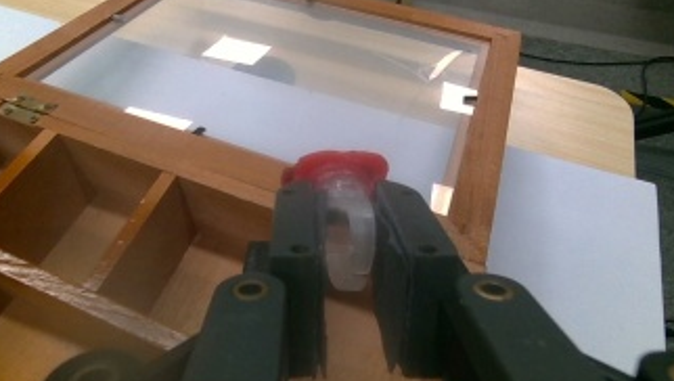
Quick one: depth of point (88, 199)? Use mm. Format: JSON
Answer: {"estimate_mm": 228}
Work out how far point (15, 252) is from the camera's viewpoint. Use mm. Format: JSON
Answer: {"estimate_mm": 192}
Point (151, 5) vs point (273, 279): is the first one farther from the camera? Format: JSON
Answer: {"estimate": true}
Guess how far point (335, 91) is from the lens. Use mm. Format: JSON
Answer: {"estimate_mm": 264}
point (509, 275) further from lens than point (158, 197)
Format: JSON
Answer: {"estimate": true}
